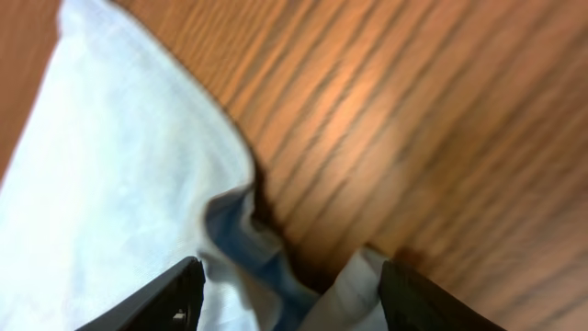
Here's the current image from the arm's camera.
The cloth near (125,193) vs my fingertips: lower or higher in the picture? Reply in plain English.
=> In the picture, the cloth near (125,193) appears higher than the fingertips.
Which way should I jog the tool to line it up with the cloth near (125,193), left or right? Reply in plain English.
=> left
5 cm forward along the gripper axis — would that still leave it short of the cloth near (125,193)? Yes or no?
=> yes
